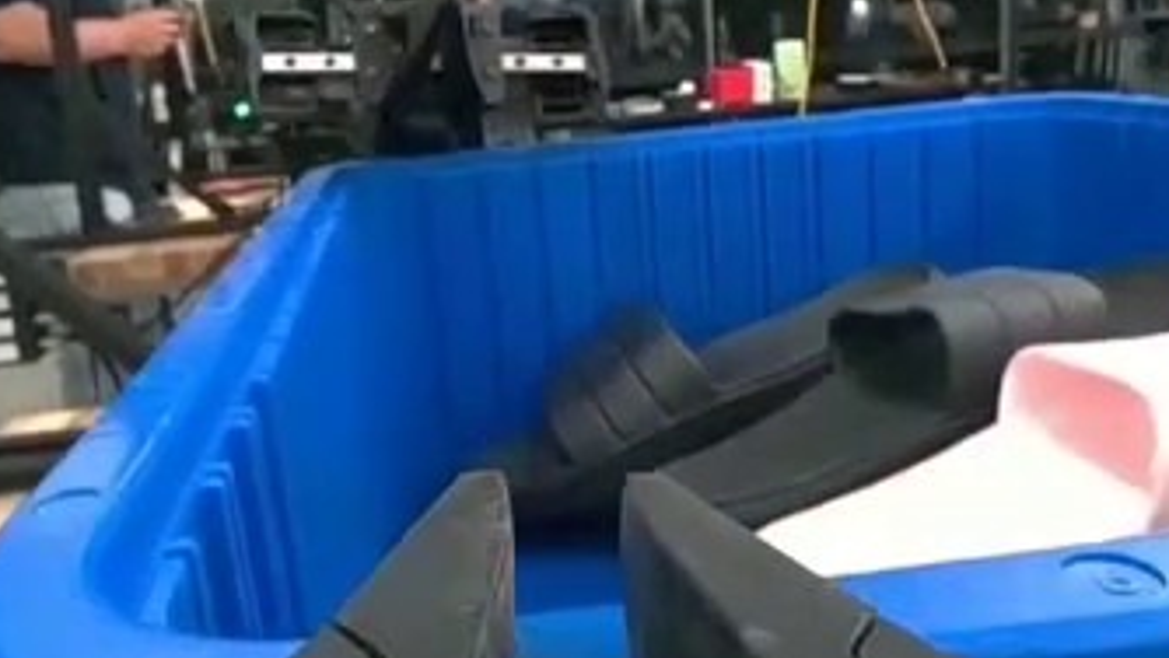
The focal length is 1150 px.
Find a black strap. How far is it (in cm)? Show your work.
Location: (631, 386)
Opposite edges: (546, 426), (685, 345)
Size in the image = sqrt((685 - 546)^2 + (426 - 345)^2) = 161 px
Actual size: about 8.3 cm
Distance = focal length * actual size / size in the image = 1150 * 8.3 / 161 = 59.3 cm
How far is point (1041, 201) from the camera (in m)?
0.645
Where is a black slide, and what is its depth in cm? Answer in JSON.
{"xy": [925, 344], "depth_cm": 47.5}
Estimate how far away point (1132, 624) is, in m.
0.111
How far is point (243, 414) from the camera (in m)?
0.225
